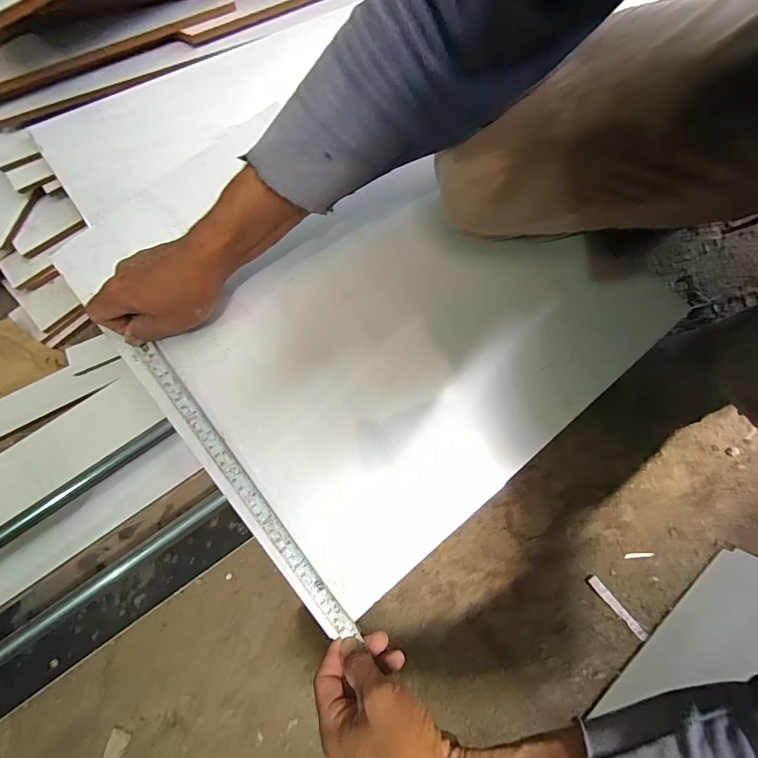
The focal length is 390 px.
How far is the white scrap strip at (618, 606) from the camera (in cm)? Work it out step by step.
Edge pixels: (588, 576), (646, 639)
Physical span ≈ 10.4 cm
Span in the image = √((646 - 588)² + (639 - 576)²) = 86 px
Depth = focal length × physical span / span in the image = 390 × 10.4 / 86 = 47.2 cm
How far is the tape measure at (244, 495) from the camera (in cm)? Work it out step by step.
Edge pixels: (138, 348), (346, 636)
Physical span ≈ 34.2 cm
Span in the image = √((346 - 138)² + (636 - 348)²) = 355 px
Depth = focal length × physical span / span in the image = 390 × 34.2 / 355 = 37.6 cm
